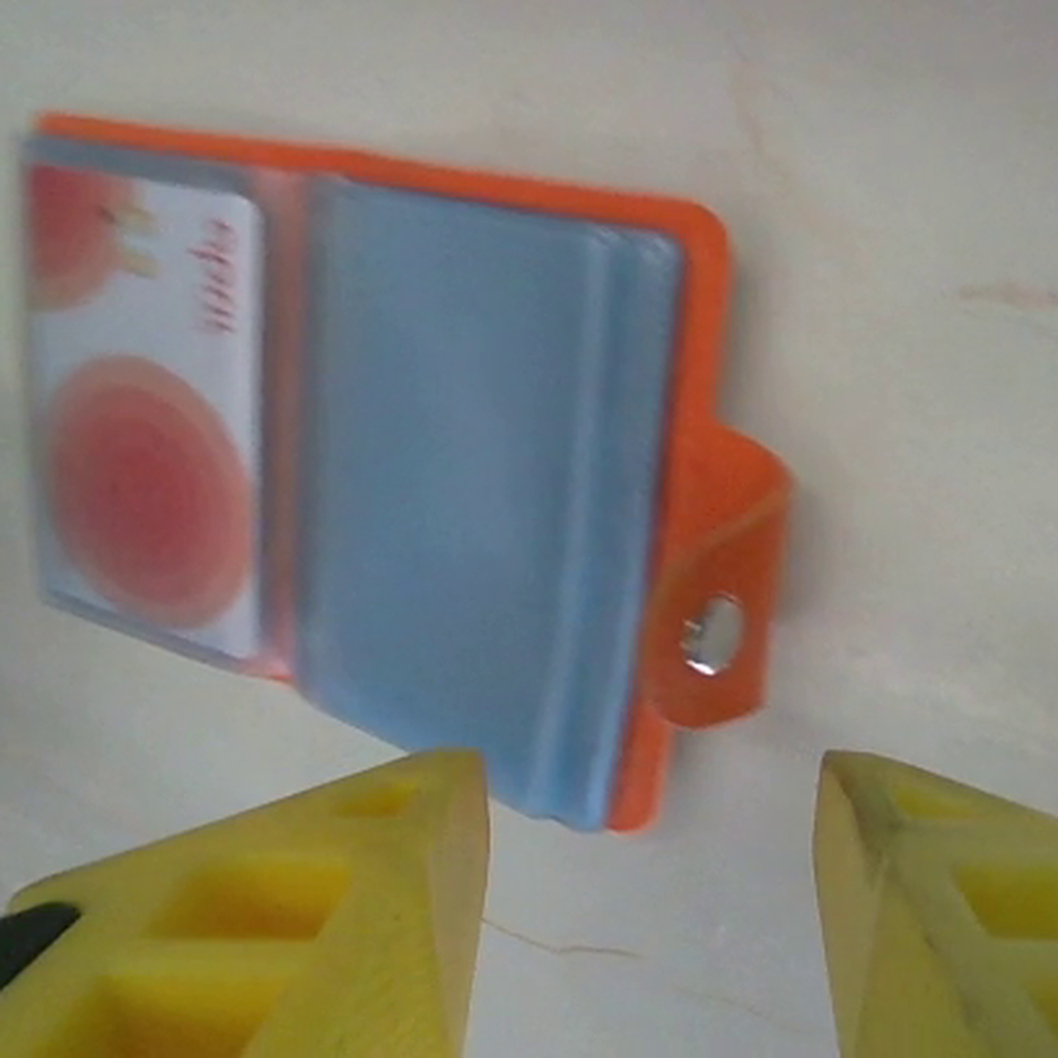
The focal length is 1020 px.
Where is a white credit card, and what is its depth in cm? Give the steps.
Pixel: (138, 411)
Opposite edges: (145, 182), (145, 631)
Size in the image = 631 - 182 = 449 px
Physical size ≈ 8.6 cm
Distance from the camera = focal length · physical size / size in the image = 1020 · 8.6 / 449 = 19.5 cm
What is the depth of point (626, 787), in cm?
16.5
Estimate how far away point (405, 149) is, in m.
0.168
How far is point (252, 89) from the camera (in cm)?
17.6
